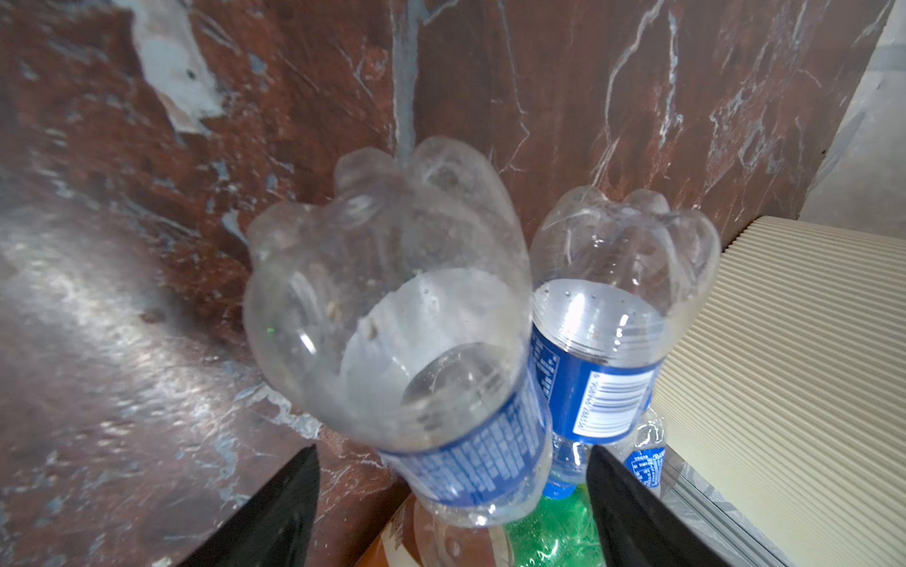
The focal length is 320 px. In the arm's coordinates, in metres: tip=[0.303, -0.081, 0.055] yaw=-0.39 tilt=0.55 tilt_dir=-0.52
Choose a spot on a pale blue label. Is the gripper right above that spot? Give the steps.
Pale blue label: pixel (470, 471)
Spot straight below the gripper: (448, 467)
Offset right in the picture ≈ 0.000 m
Offset up in the picture ≈ 0.012 m
Picture right, in the arm's axes = (cos(yaw), sin(yaw)) = (cos(-0.39), sin(-0.39)) = (0.925, -0.380)
Picture up, in the arm's axes = (-sin(yaw), cos(yaw)) = (0.380, 0.925)
Move = offset right · picture right + offset up · picture up = 0.000 · (0.925, -0.380) + 0.012 · (0.380, 0.925) = (0.005, 0.011) m
New position = tip + move = (0.303, -0.081) + (0.005, 0.011) = (0.308, -0.070) m
Distance to move = √(0.005² + 0.011²) = 0.012 m
Lined up (within 0.02 m)? 0.012 < 0.02, so yes
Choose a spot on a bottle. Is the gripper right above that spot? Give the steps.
Bottle: pixel (624, 261)
Spot straight below the gripper: (448, 467)
Offset right in the picture ≈ 0.063 m
Offset up in the picture ≈ 0.047 m
Picture right, in the arm's axes = (cos(yaw), sin(yaw)) = (cos(-0.39), sin(-0.39)) = (0.925, -0.380)
Picture up, in the arm's axes = (-sin(yaw), cos(yaw)) = (0.380, 0.925)
Move = offset right · picture right + offset up · picture up = 0.063 · (0.925, -0.380) + 0.047 · (0.380, 0.925) = (0.076, 0.020) m
New position = tip + move = (0.303, -0.081) + (0.076, 0.020) = (0.379, -0.061) m
Distance to move = √(0.076² + 0.020²) = 0.079 m
Lined up (within 0.02 m)? 0.079 ≥ 0.02, so no
